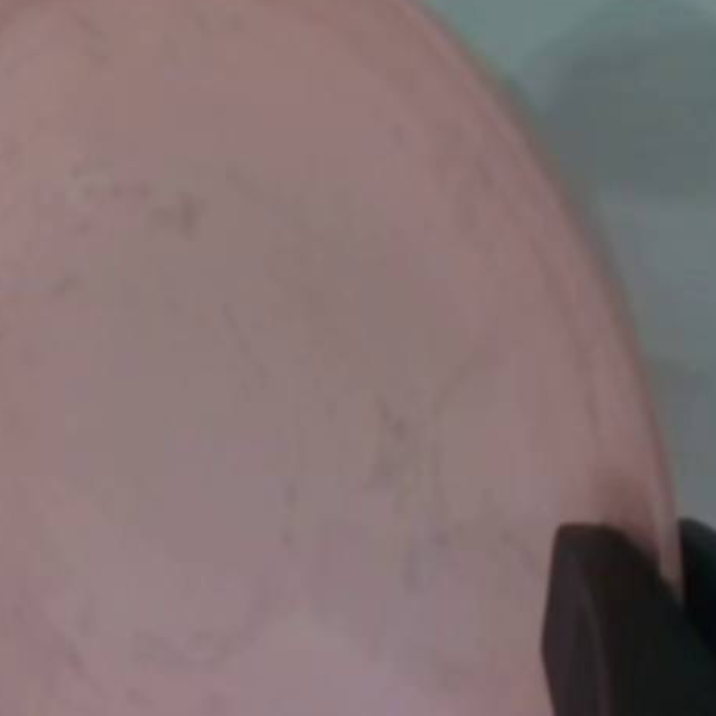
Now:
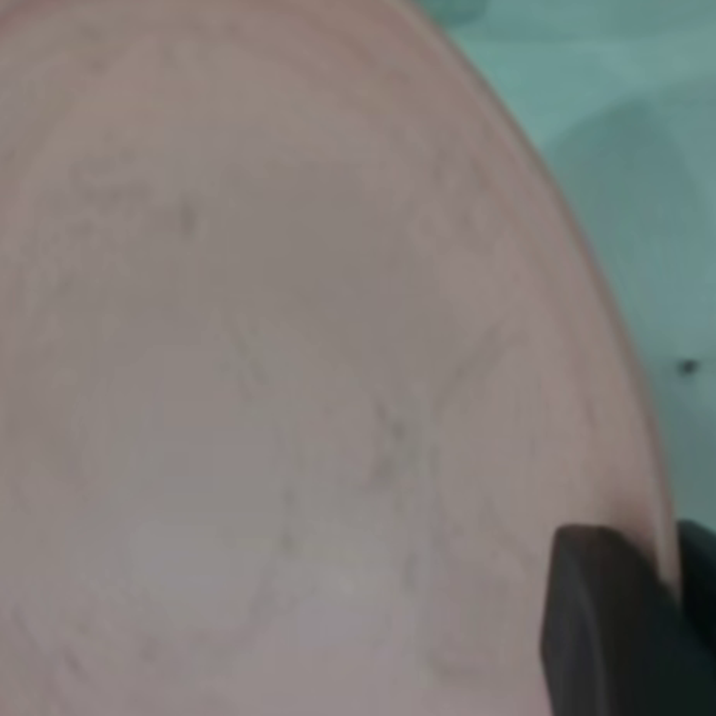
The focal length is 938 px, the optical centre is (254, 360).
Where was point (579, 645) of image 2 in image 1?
on the gripper
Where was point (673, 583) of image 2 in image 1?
on the gripper
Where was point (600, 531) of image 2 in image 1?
on the gripper
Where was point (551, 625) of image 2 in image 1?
on the gripper
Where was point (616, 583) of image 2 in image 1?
on the gripper
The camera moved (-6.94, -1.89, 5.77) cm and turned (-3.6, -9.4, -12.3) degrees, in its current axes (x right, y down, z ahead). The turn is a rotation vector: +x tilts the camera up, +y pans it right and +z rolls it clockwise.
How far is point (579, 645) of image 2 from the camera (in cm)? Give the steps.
In image 1: it moves with the camera, so can't triangulate
Estimated depth ≈ 10.5 cm
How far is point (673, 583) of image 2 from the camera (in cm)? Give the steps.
In image 1: it moves with the camera, so can't triangulate
Estimated depth ≈ 12.1 cm
